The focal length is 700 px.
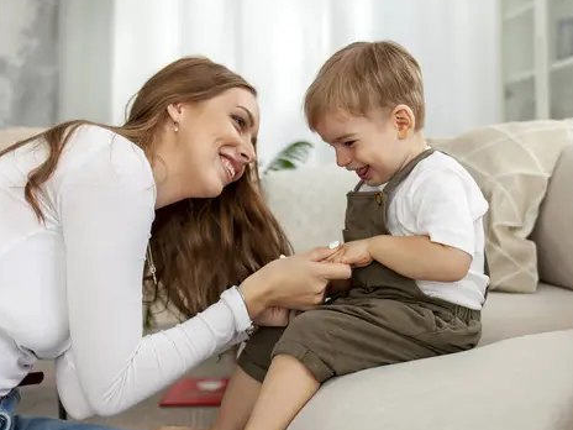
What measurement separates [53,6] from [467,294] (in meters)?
3.51

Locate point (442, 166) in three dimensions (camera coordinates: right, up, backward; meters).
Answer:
(0.29, 0.09, -1.31)

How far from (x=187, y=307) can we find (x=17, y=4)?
10.3 ft

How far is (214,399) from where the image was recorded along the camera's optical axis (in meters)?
2.10

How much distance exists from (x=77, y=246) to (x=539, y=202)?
4.46 ft

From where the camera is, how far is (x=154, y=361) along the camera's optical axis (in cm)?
109

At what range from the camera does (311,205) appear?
2413 mm

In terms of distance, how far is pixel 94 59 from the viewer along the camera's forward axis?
394 centimetres

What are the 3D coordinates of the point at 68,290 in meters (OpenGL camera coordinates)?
(-0.32, -0.11, -1.01)

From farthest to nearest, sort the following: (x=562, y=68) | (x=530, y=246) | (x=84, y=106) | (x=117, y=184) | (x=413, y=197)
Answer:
(x=84, y=106) → (x=562, y=68) → (x=530, y=246) → (x=413, y=197) → (x=117, y=184)

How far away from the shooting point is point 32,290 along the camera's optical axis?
1.05 metres

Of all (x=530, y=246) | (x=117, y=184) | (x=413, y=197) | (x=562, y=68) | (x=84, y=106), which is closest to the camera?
(x=117, y=184)

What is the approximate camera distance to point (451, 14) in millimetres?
3677

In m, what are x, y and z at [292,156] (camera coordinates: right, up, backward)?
(0.03, 0.29, -3.51)

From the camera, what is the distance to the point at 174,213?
1501 mm

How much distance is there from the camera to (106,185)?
1015 mm

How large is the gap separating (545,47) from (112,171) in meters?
2.81

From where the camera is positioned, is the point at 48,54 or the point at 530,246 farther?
the point at 48,54

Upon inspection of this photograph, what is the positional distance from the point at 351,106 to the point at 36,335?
71 cm

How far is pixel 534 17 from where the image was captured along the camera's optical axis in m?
3.41

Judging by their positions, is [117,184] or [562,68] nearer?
[117,184]

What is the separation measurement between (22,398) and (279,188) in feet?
3.79
